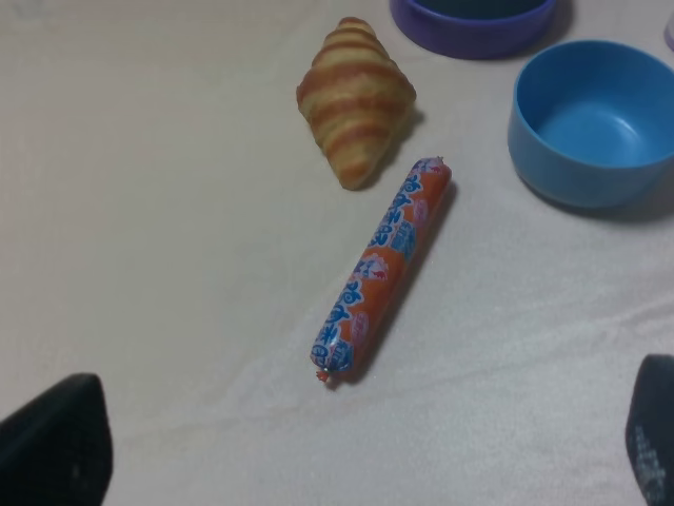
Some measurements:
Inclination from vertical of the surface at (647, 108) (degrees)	14
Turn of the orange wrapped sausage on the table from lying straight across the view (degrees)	64
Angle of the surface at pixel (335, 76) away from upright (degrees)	65
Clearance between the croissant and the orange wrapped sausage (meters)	0.027
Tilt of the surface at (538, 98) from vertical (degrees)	19
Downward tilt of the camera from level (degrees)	58
